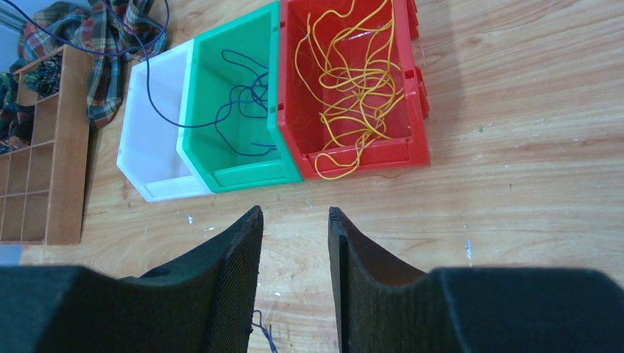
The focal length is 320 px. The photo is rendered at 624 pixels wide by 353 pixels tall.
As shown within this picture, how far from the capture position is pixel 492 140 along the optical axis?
0.268m

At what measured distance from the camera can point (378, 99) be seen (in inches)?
12.65

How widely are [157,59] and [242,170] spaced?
0.660 ft

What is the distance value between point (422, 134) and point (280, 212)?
0.178m

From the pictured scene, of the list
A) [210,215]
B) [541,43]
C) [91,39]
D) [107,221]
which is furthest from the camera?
[91,39]

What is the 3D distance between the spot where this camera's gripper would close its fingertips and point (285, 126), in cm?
14.6

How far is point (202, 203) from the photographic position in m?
0.417

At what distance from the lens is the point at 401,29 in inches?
9.72

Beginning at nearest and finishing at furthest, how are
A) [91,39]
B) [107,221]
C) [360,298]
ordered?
[360,298], [107,221], [91,39]

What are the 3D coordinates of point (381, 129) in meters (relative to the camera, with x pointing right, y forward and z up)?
(0.071, 0.308, 0.044)

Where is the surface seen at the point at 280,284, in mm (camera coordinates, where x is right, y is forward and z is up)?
(-30, 334, -117)

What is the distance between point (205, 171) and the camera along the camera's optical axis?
0.350 metres

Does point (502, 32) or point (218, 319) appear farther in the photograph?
point (502, 32)

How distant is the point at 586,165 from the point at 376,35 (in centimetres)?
22.4

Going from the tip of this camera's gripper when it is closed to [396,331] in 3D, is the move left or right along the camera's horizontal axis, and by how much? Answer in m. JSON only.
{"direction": "right", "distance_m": 0.020}

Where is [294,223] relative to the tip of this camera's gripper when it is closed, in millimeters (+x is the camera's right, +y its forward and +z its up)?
(-10, 194, -34)

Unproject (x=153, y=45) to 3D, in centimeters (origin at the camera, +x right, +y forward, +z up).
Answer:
(-27.1, 54.7, 22.4)

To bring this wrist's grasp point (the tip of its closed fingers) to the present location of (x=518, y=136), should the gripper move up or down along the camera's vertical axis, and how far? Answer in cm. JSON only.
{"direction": "up", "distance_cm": 5.1}

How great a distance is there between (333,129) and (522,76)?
17.6 cm

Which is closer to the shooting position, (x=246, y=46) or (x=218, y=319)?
(x=218, y=319)

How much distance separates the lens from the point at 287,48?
0.299 m

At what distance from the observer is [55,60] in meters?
0.556

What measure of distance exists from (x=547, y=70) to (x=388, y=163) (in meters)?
0.151

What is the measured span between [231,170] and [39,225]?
0.463m

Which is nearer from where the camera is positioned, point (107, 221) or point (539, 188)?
point (539, 188)

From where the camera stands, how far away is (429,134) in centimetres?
29.5

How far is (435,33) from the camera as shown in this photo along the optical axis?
315 mm
